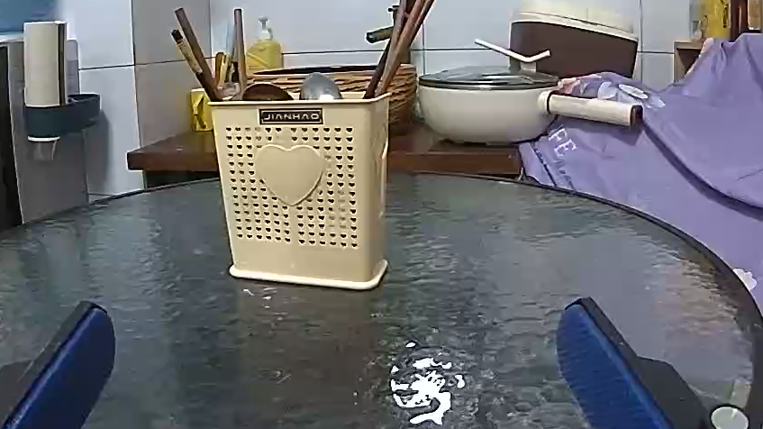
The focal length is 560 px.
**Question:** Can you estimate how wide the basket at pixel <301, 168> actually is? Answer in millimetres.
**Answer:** 135mm

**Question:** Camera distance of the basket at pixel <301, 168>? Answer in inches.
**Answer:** 17.2in

